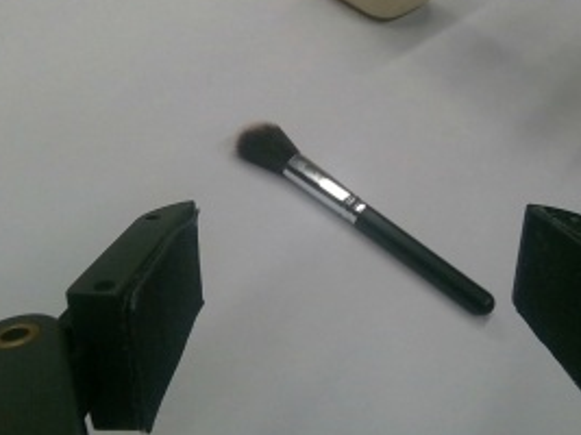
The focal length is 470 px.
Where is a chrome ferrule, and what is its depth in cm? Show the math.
Position in the image: (303, 172)
Edge pixels: (288, 162), (359, 211)
Size in the image = sqrt((359 - 288)^2 + (211 - 162)^2) = 86 px
Real size: about 4.6 cm
Distance from the camera = focal length * real size / size in the image = 470 * 4.6 / 86 = 25.1 cm
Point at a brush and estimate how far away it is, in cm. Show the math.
Position in the image: (268, 148)
Edge pixels: (245, 131), (493, 300)
Size in the image = sqrt((493 - 245)^2 + (300 - 131)^2) = 300 px
Real size: about 14.8 cm
Distance from the camera = focal length * real size / size in the image = 470 * 14.8 / 300 = 23.2 cm
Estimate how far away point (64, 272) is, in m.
0.199
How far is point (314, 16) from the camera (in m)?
0.350
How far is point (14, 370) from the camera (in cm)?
6.1
